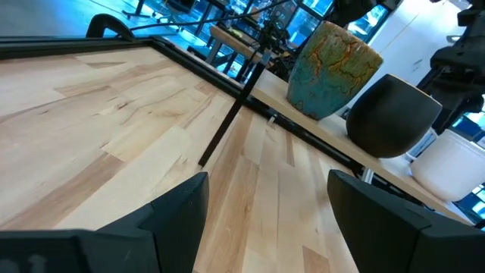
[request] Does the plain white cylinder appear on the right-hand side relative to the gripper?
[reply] yes
